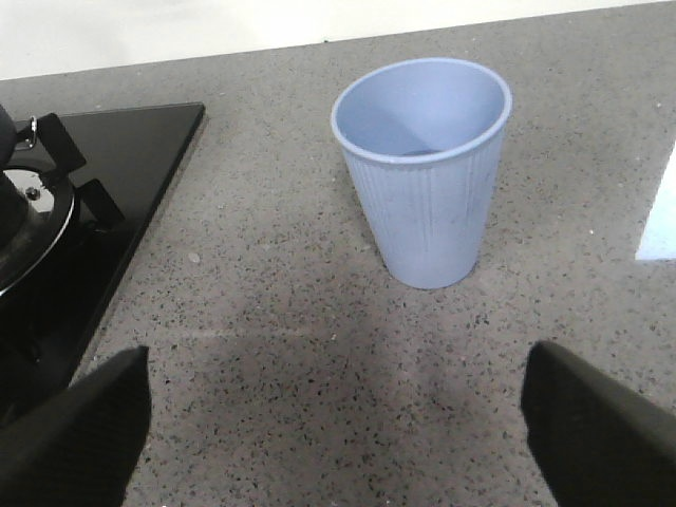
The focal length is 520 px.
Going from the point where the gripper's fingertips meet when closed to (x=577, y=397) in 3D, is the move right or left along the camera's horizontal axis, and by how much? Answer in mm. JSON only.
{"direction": "right", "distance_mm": 43}

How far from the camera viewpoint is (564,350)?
4.31 inches

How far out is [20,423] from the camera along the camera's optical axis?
8.3 cm

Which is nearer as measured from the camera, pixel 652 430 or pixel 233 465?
pixel 652 430

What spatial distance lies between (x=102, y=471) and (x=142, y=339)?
232 mm

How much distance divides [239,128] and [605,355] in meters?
0.335

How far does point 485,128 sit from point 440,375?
0.125 metres

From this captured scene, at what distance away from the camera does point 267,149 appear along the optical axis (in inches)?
16.74

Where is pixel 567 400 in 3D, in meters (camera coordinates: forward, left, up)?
(0.099, -0.043, -0.030)

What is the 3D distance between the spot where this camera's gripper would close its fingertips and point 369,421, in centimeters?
14.7

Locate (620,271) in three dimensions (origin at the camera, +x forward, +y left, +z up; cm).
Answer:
(28.6, -15.3, -1.6)

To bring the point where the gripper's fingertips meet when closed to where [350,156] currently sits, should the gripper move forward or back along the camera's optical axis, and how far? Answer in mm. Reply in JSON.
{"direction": "forward", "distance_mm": 116}

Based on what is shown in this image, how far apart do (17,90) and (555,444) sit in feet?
2.162

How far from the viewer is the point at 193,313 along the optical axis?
1.048ft

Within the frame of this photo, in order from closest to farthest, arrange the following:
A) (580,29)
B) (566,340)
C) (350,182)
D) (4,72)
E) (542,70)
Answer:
1. (566,340)
2. (350,182)
3. (542,70)
4. (580,29)
5. (4,72)

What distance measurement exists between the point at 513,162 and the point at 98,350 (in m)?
0.296

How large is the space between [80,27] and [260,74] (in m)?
0.211

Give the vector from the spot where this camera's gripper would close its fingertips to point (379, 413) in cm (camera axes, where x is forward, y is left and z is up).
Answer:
(13.8, -1.8, -5.2)

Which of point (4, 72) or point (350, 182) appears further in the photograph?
point (4, 72)

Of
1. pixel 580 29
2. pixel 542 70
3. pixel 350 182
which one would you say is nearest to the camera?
pixel 350 182

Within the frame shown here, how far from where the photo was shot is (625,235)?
302 millimetres

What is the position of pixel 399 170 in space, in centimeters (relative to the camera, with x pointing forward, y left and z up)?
(21.9, -2.5, 3.1)

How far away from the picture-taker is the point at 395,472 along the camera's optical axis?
0.771ft

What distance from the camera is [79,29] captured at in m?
0.555

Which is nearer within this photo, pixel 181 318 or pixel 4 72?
pixel 181 318

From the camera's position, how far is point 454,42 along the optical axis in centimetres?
48.4

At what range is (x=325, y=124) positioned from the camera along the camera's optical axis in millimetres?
435
